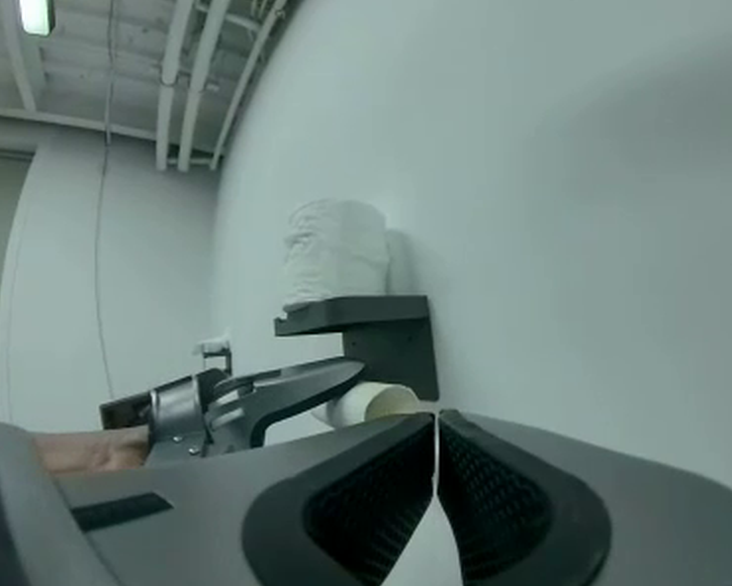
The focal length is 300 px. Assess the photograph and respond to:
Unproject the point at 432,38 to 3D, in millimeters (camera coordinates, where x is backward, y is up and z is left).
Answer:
(-281, 306, -65)

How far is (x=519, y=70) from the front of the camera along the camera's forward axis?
18.7 cm

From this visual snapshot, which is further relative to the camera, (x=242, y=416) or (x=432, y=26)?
(x=432, y=26)

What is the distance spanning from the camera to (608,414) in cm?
13.8

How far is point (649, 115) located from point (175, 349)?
8.164 feet

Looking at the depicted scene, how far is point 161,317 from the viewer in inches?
79.72

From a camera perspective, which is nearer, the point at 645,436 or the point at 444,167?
the point at 645,436

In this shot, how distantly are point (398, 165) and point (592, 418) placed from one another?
0.305 m

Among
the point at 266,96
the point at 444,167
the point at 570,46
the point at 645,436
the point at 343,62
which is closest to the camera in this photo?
the point at 645,436

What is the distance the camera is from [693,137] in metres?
0.090

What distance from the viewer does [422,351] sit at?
27.8cm

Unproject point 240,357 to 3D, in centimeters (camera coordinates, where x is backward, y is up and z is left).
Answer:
(-105.5, -22.7, 44.4)

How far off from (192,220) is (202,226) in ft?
0.305

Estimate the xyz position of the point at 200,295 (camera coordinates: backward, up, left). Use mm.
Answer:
(-2189, -38, 1231)

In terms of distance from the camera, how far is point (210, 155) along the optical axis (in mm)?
2319

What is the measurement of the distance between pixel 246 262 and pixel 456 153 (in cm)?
91.7

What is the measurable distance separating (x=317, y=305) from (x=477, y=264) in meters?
0.133

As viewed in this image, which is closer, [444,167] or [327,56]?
[444,167]

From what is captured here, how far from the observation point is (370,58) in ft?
1.319

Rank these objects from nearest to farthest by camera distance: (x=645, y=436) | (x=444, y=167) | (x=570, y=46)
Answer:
1. (x=645, y=436)
2. (x=570, y=46)
3. (x=444, y=167)

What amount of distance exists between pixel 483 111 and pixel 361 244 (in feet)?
0.543

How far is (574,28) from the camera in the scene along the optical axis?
14.1 centimetres

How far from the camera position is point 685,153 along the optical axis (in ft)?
0.313
